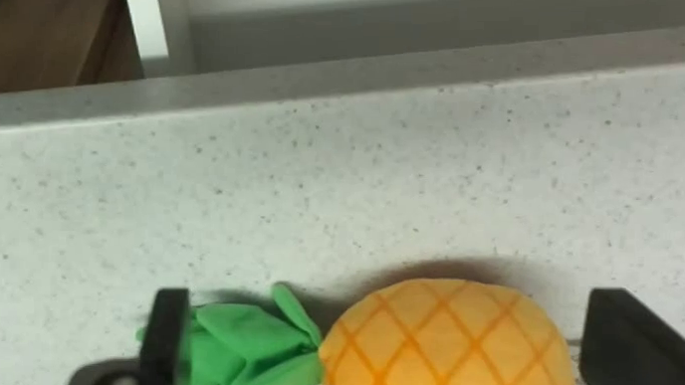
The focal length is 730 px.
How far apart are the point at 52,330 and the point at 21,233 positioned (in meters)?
0.06

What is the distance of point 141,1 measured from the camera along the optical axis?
310 millimetres

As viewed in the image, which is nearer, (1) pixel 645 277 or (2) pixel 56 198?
(2) pixel 56 198

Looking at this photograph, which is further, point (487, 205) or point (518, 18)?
point (518, 18)

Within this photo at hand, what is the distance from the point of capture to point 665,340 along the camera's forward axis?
0.454ft

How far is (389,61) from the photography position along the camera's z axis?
284 mm

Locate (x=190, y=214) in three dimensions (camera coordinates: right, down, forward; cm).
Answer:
(-6.2, 0.9, 29.2)

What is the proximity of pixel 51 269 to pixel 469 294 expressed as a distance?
175mm

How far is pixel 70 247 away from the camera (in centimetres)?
29.7

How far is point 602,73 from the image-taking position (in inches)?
10.81

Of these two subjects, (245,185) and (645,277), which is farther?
(645,277)

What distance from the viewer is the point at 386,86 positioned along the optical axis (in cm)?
27.1

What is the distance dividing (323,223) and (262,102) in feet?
0.20

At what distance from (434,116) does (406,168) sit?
24mm

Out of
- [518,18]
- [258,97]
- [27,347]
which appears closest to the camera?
[258,97]

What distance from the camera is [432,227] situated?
1.011ft

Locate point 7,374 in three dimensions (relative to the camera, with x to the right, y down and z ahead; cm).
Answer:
(-16.5, 9.0, 33.9)

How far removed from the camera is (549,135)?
287 millimetres

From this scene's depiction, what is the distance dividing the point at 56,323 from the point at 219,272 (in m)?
0.08

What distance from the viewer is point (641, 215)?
0.31 meters

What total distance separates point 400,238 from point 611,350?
0.16 m

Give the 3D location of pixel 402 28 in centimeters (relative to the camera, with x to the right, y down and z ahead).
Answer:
(3.3, -9.3, 42.9)

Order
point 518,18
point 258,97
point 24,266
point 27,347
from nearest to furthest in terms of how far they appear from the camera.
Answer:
point 258,97, point 24,266, point 27,347, point 518,18
